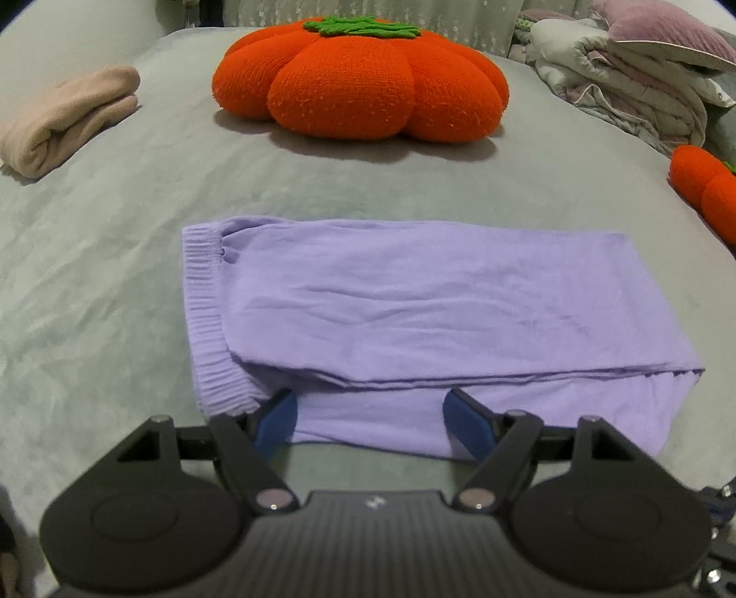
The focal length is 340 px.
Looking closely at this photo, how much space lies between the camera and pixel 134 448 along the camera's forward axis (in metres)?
0.07

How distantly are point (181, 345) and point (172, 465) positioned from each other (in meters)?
0.11

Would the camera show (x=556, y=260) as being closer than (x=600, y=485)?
No

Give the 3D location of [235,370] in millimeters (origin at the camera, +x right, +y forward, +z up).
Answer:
(-60, 136, -23)

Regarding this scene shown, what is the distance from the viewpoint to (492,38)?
1.53 m

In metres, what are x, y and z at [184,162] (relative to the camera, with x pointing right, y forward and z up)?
(-0.181, 0.263, 0.145)

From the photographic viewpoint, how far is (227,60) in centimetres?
27.2

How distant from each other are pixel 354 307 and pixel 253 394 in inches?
2.75

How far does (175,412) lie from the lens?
139 mm

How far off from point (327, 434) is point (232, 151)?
27.4cm

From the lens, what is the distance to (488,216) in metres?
0.26

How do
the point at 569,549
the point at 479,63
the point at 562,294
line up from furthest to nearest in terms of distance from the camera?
the point at 479,63 > the point at 562,294 > the point at 569,549

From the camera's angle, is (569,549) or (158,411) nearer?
(569,549)

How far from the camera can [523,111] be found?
48.6cm

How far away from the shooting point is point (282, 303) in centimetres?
16.7

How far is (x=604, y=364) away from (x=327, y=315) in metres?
0.17

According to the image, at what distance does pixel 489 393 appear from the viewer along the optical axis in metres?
0.16

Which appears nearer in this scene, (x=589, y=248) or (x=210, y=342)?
(x=210, y=342)

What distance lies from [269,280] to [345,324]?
0.05m

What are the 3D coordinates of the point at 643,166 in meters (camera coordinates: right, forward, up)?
(0.538, 0.481, 0.300)

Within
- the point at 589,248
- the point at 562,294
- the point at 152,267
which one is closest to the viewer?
the point at 152,267

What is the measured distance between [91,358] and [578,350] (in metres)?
0.29

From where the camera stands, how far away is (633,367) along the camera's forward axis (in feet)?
0.59
